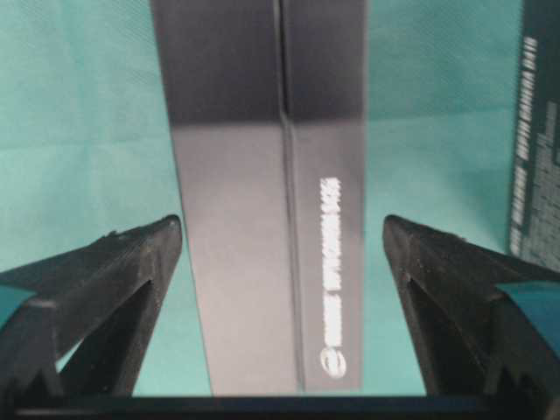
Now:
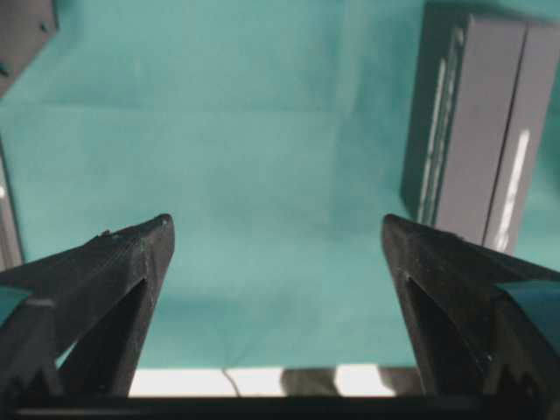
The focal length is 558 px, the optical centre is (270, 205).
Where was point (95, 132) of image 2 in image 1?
out of view
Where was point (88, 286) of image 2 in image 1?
on the gripper
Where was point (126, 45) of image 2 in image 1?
out of view
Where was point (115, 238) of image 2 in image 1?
on the gripper
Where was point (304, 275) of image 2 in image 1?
hidden
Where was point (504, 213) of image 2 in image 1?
[331, 315]
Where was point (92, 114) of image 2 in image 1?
out of view
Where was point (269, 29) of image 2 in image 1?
out of view
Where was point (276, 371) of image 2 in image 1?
out of view
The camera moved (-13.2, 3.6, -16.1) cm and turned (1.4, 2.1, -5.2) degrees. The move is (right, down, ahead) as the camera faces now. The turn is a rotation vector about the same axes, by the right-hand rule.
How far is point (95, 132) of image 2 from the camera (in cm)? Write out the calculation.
In image 1: out of view, so can't triangulate
Estimated depth: about 39.4 cm
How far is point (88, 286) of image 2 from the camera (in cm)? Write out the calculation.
In image 1: it moves with the camera, so can't triangulate
Estimated depth: about 10.7 cm
